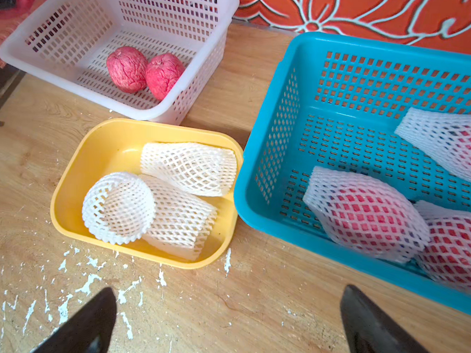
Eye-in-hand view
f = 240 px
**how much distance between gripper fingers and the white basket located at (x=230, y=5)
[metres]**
around 0.398m

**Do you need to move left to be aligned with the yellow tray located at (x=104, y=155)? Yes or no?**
yes

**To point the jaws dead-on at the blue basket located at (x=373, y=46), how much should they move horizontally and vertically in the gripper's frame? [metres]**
right 0.179m, up 0.077m

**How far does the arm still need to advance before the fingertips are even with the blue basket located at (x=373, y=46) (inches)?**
around 10.6in

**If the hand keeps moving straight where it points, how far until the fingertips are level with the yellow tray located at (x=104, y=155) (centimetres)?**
around 27.7cm

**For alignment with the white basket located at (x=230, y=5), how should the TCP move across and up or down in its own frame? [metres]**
left 0.002m, up 0.129m

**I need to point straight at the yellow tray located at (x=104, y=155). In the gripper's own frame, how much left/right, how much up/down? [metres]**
left 0.201m, down 0.069m

